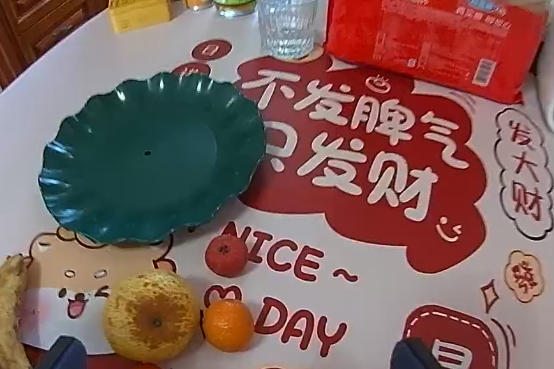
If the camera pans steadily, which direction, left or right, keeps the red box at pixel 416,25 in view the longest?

Right.

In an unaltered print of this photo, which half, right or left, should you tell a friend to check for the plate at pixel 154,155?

Left.

